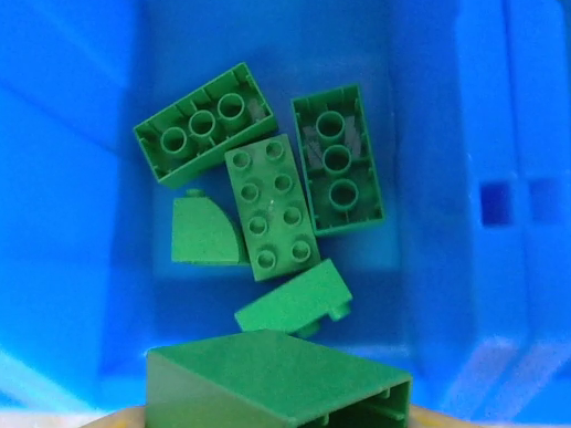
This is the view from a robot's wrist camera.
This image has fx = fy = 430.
open gripper how much for the green brick at pixel x=338, y=163 (centimeters)?
3.1 cm
Compute the norm of the vector from the green brick at pixel x=338, y=163 to the blue tray at pixel x=53, y=284. Answer in centimeters.
13.1 cm
How long is the green brick at pixel x=338, y=163 in actual size (centimeters)?
6.5 cm
depth of the blue tray at pixel x=53, y=284
Answer in centimeters.
15.3 cm
